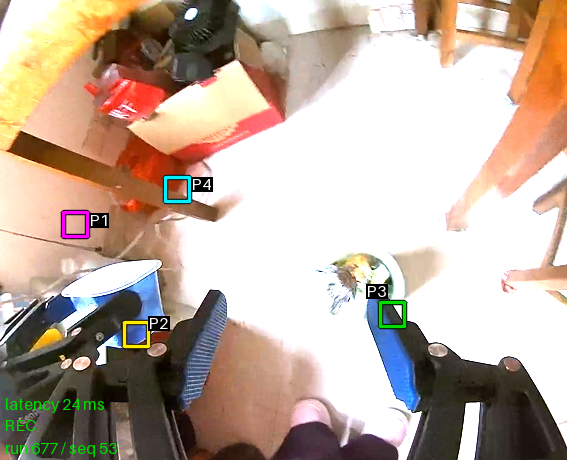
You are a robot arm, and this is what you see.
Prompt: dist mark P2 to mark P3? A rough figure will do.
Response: approximately 154 millimetres

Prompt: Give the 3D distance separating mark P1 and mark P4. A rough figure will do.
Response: approximately 424 millimetres

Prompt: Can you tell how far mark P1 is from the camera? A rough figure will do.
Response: approximately 774 millimetres

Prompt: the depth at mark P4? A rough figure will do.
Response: approximately 887 millimetres

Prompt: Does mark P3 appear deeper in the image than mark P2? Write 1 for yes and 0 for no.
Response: 0

